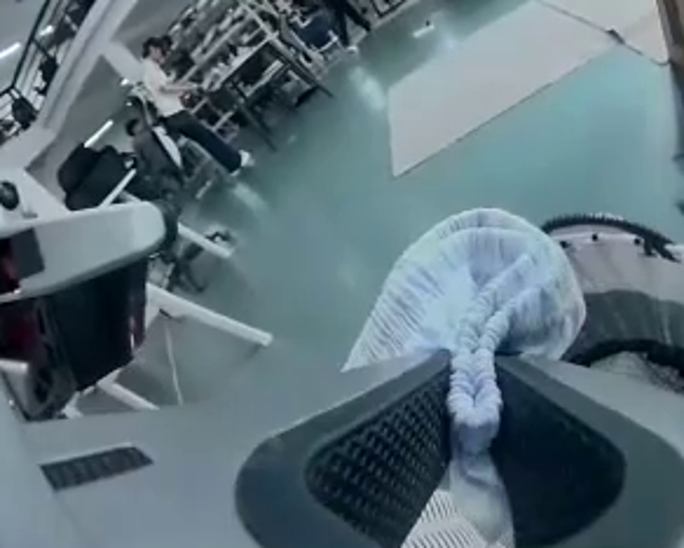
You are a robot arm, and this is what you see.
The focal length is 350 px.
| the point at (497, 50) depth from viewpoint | 1.39 m |
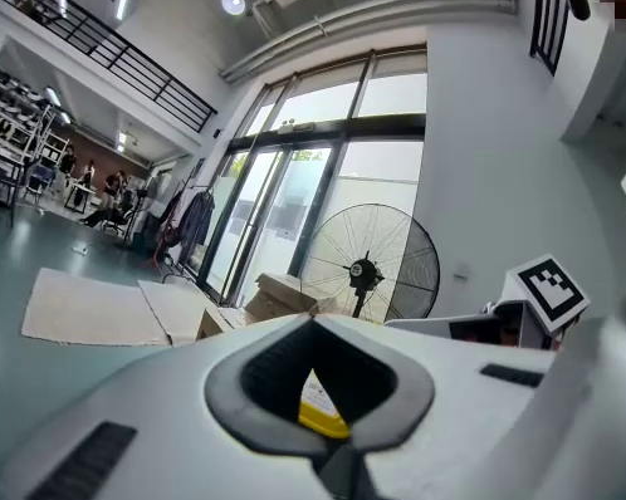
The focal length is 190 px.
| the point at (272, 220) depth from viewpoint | 2.29 m |
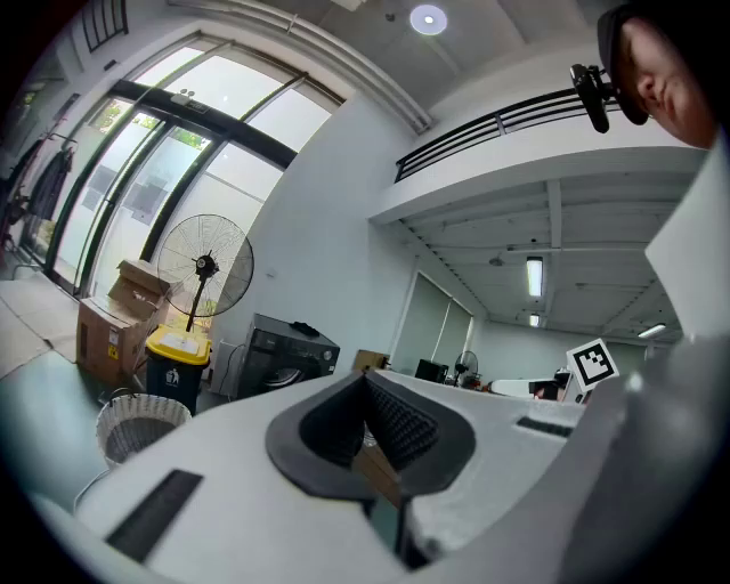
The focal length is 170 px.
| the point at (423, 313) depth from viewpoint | 3.40 m |
